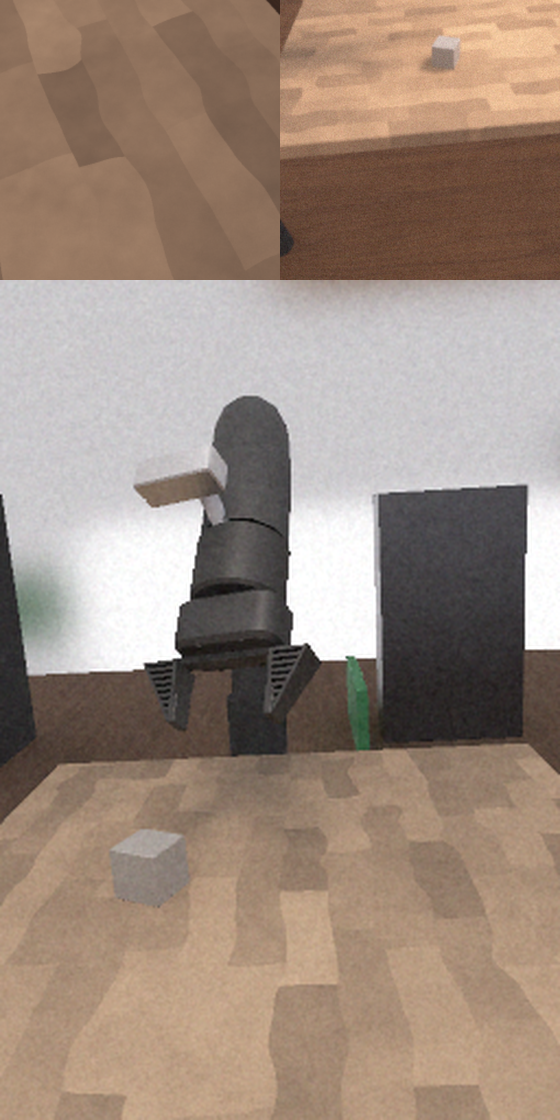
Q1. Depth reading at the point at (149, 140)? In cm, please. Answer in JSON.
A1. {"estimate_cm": 39.2}

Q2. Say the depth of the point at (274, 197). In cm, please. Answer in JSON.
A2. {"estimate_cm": 35.1}

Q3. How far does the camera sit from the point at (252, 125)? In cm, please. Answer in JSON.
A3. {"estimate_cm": 39.2}

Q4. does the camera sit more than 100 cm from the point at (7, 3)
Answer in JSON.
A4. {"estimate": false}

